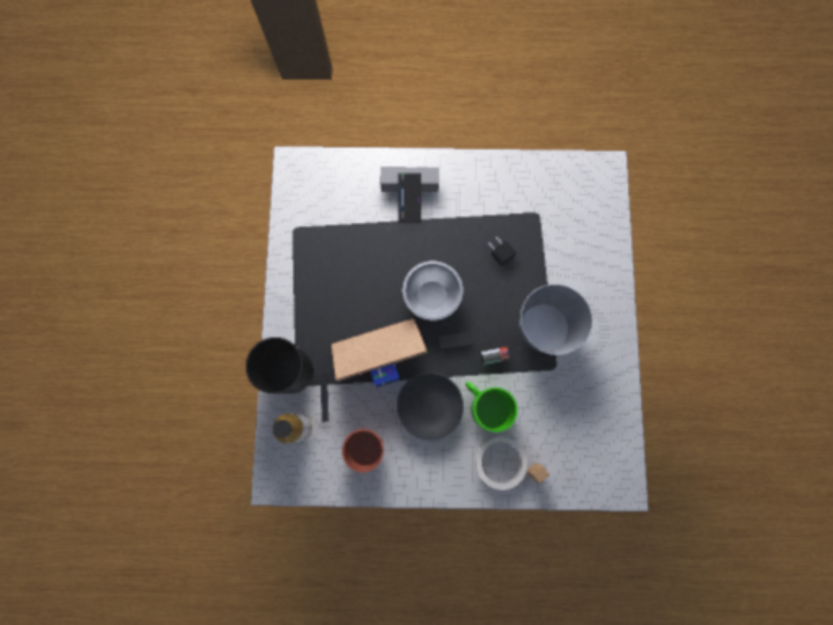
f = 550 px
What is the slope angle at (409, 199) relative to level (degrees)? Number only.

36

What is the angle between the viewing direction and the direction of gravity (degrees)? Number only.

11

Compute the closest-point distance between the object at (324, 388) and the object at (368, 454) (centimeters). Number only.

5.2

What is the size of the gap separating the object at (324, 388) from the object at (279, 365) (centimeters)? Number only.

1.4

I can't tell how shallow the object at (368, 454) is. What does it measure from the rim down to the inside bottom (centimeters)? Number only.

5.5

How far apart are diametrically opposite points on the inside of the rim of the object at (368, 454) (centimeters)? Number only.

6.9

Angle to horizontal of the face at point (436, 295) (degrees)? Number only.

2

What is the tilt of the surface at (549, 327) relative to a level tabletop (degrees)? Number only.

0

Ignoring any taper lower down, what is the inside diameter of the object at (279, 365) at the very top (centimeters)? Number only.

9.2

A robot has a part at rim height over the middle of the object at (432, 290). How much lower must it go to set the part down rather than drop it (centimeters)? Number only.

4.8

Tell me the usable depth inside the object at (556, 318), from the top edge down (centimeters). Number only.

9.8

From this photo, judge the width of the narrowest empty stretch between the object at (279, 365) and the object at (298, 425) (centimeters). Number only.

3.5

